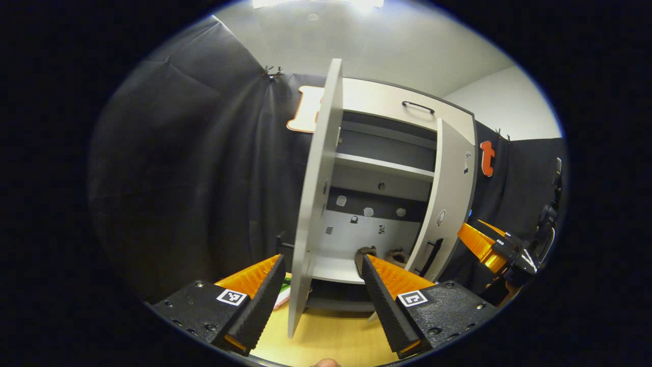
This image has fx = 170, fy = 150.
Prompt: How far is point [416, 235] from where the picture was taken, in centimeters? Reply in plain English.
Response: 71.4 cm or so.

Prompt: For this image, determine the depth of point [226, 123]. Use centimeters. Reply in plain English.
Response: 53.0 cm from the camera.

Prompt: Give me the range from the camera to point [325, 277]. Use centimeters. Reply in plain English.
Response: 48.3 cm, roughly.

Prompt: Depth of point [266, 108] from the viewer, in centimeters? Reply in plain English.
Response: I'd say 76.6 cm.

